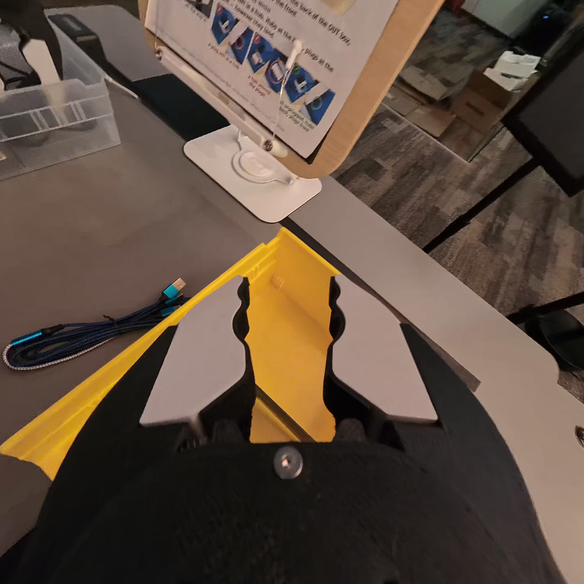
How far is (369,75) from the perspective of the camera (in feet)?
0.735

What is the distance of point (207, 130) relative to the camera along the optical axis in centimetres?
47.3

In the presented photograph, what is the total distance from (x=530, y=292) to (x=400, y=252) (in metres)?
1.764

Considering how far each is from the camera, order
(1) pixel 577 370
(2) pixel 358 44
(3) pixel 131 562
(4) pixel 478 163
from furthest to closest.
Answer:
(4) pixel 478 163 > (1) pixel 577 370 > (2) pixel 358 44 > (3) pixel 131 562

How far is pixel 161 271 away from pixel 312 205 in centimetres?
28.3

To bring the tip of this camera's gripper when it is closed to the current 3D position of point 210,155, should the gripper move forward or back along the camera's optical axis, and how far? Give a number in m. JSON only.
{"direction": "forward", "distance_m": 0.297}

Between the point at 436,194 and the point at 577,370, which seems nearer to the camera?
the point at 577,370

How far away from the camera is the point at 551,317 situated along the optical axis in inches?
55.83

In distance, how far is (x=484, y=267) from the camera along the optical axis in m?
1.596

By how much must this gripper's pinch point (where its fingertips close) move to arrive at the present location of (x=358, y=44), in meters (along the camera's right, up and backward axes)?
(0.061, 0.213, -0.073)

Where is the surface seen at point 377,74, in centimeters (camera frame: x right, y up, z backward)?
(7.7, 19.6, -22.1)

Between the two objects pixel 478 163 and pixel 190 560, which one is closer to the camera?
pixel 190 560

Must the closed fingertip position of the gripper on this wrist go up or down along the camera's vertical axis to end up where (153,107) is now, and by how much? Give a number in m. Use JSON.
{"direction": "up", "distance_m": 0.343}

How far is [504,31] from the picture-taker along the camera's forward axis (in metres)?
4.403

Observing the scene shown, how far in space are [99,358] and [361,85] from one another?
389 mm

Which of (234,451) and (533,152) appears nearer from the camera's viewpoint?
(234,451)

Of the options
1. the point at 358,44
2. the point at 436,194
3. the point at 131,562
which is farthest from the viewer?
the point at 436,194

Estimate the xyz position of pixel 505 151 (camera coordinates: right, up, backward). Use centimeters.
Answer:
(213.7, 140.1, -245.1)

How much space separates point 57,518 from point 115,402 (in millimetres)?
24

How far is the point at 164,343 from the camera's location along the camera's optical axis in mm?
84

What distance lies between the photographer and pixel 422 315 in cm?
40.8

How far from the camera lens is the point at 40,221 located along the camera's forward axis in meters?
0.322

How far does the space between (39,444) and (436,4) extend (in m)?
0.437

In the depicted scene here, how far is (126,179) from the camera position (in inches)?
15.07

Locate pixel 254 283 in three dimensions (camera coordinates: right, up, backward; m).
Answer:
(-0.048, 0.011, -0.310)

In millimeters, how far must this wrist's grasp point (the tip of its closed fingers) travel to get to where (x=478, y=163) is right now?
2899

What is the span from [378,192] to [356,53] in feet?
5.322
